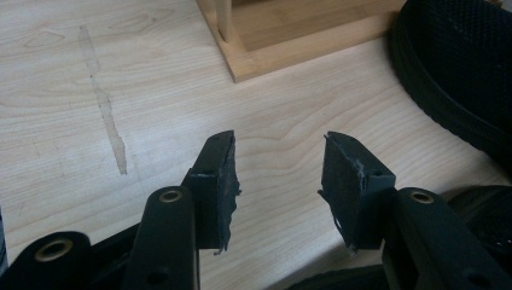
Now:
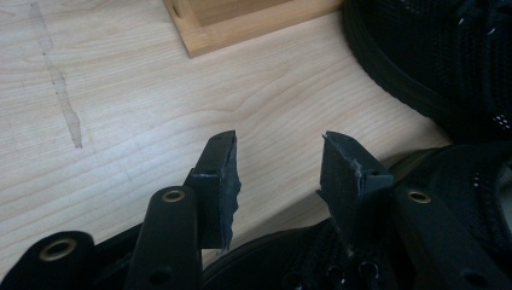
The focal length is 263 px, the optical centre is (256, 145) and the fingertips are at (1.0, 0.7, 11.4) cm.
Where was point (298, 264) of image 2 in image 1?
out of view
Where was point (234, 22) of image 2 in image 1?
[280, 47]
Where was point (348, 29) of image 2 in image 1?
[395, 55]
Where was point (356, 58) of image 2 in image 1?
[403, 86]
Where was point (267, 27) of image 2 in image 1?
[313, 53]
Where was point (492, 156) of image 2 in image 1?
out of view
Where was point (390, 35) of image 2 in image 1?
[445, 65]
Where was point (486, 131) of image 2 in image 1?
out of view
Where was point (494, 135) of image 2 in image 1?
out of view
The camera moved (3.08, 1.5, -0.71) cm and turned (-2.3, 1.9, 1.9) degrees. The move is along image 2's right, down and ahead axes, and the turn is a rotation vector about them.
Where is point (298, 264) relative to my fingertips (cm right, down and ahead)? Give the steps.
Match in image 1: out of view, so can't triangulate
Depth by eye: about 12.2 cm
Right of the camera = (x - centre x) * depth / focal length = (298 - 256) * 12.2 / 263 = 1.9 cm
Down from the camera = (y - centre y) * depth / focal length = (264 - 145) * 12.2 / 263 = 5.5 cm
From the fingertips = (right, down, depth) - fingertips = (1.9, 5.5, 12.2) - (1.0, 0.7, 11.4) = (0.9, 4.8, 0.8) cm
Between the fingers? no
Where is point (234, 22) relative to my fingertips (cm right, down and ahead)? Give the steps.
Match in image 1: (280, 47)
Lens distortion: small
With the camera's turn undone = (280, 47) rotated by (2.3, -1.9, -1.9) degrees = (268, 34)
Disparity in x = 268 - 234 = 34 px
Pixels from centre = 268 - 256 = 12 px
Depth = (focal length * move right - pixels from centre * move ahead) / disparity = (263 * 3.08 - 12 * (-0.71)) / 34 = (810.04 - (-8.52)) / 34 = 818.56 / 34 = 24.1 cm
Right of the camera = (x - centre x) * depth / focal length = (234 - 256) * 24.1 / 263 = -2.0 cm
Down from the camera = (y - centre y) * depth / focal length = (22 - 145) * 24.1 / 263 = -11.3 cm
From the fingertips = (right, down, depth) - fingertips = (-2.0, -11.3, 24.1) - (1.0, 0.7, 11.4) = (-3.0, -12.0, 12.7) cm
Between the fingers? no
